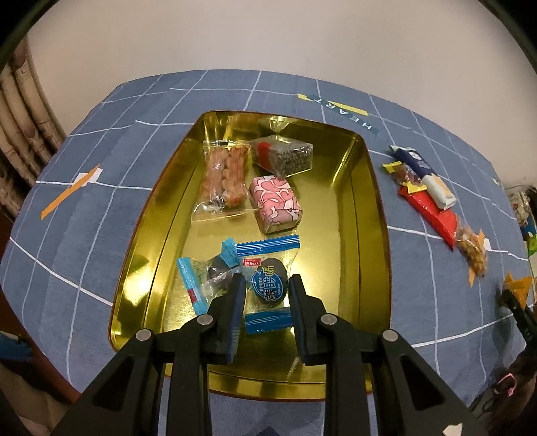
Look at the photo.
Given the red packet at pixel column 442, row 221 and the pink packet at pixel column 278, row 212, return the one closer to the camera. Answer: The pink packet
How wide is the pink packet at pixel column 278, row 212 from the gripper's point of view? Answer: Approx. 3.4 cm
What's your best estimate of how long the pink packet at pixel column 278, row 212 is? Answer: Approx. 5.1 cm
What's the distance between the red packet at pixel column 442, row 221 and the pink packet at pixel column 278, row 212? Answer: Approx. 21.5 cm
